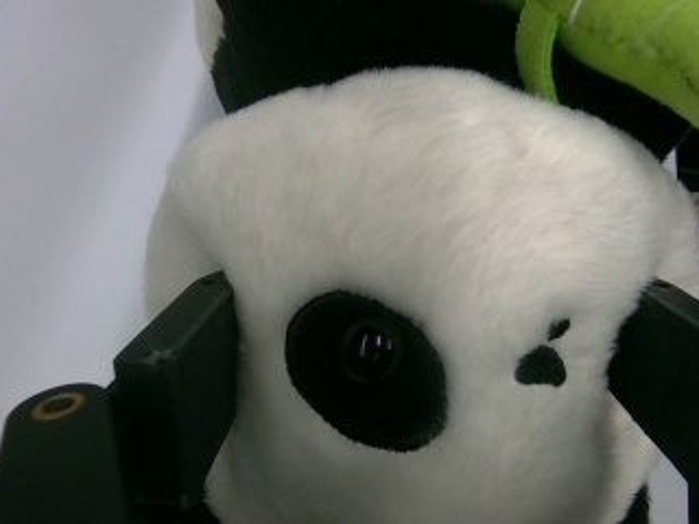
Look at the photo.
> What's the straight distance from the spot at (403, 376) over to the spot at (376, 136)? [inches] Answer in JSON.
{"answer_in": 1.4}
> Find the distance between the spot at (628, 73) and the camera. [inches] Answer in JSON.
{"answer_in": 2.8}
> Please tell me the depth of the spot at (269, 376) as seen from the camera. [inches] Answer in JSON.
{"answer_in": 3.1}
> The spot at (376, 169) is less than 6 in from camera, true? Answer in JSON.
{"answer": true}
